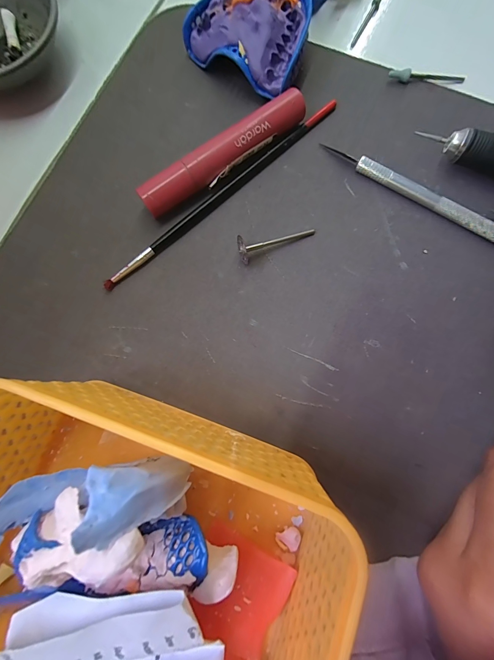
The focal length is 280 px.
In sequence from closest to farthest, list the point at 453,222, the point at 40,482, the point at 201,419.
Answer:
the point at 40,482 < the point at 201,419 < the point at 453,222

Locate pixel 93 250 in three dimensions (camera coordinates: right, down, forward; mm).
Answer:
(-88, -46, 163)

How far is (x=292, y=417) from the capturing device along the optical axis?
0.142 metres

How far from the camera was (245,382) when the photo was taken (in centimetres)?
14.7

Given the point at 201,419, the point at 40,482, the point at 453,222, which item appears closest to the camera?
the point at 40,482

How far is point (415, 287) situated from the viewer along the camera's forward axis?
0.154 meters

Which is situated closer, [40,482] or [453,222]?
[40,482]

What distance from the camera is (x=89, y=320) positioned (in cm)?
15.5

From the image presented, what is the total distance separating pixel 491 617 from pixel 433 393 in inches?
3.27

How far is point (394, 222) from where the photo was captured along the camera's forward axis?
0.160 m

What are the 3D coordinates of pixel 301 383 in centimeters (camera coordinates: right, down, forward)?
(2.8, 2.8, 14.5)

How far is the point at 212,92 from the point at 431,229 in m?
0.158

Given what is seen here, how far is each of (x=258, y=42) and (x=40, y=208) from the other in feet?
0.514

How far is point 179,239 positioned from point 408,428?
0.157 m

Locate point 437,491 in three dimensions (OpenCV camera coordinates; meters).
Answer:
(0.091, 0.077, 0.135)

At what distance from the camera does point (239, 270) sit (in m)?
0.158

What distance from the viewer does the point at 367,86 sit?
0.578ft

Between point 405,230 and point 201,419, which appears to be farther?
point 405,230

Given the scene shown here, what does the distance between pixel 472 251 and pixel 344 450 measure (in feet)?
0.425

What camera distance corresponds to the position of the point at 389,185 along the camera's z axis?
0.160 meters

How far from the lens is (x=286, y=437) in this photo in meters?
0.140

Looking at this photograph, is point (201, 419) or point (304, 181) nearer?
point (201, 419)

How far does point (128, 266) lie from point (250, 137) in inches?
3.82
